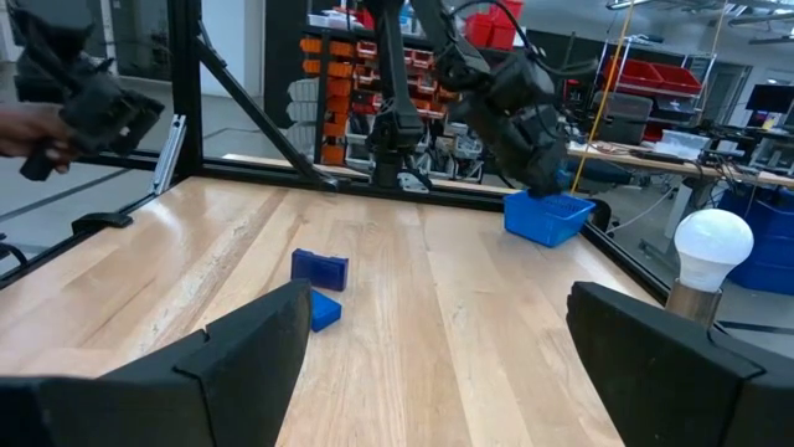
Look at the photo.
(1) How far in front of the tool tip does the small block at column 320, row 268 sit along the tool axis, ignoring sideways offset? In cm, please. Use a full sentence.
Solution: Along the tool axis, the small block at column 320, row 268 sits beyond the tool tip by 29.8 cm.
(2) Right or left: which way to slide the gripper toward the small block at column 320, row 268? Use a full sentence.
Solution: Measured against the claw, the small block at column 320, row 268 lies left.
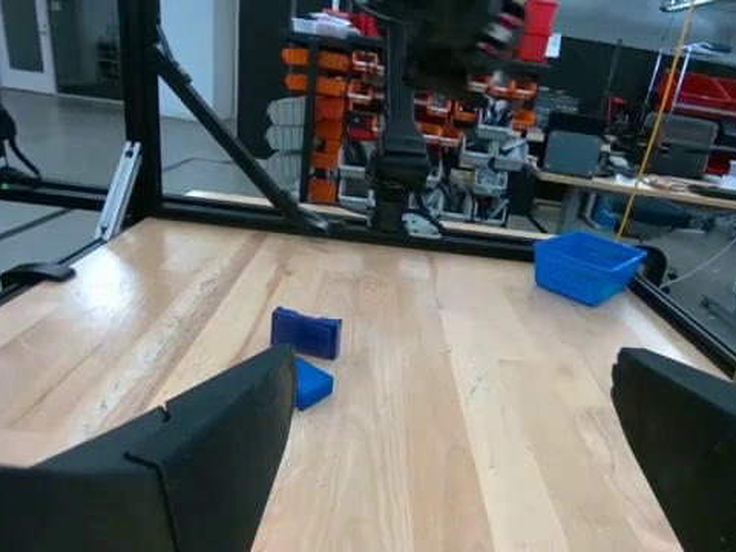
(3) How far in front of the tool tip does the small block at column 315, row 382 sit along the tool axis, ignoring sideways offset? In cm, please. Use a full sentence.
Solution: Along the tool axis, the small block at column 315, row 382 sits beyond the tool tip by 23.6 cm.
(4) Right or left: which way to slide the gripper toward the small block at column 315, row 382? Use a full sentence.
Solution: Measured against the claw, the small block at column 315, row 382 lies left.
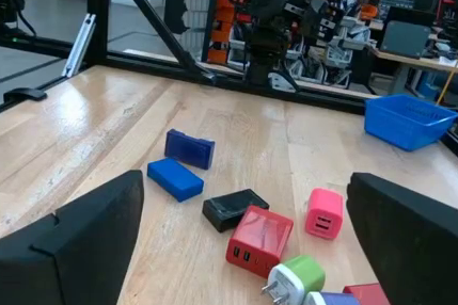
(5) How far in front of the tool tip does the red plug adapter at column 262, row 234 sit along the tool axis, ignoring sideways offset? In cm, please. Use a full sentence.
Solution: Along the tool axis, the red plug adapter at column 262, row 234 sits beyond the tool tip by 15.1 cm.
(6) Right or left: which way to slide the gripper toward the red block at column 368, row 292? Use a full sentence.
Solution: Measured against the claw, the red block at column 368, row 292 lies right.
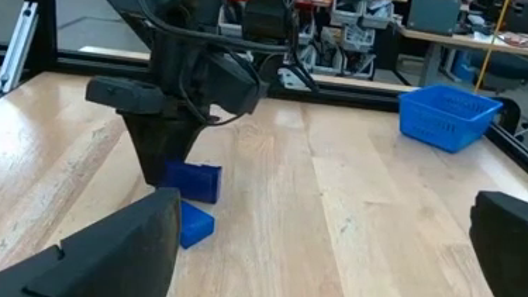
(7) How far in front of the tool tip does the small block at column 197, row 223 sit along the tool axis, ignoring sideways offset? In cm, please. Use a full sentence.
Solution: Along the tool axis, the small block at column 197, row 223 sits beyond the tool tip by 23.6 cm.
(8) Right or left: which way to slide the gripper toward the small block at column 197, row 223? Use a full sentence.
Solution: Measured against the claw, the small block at column 197, row 223 lies left.
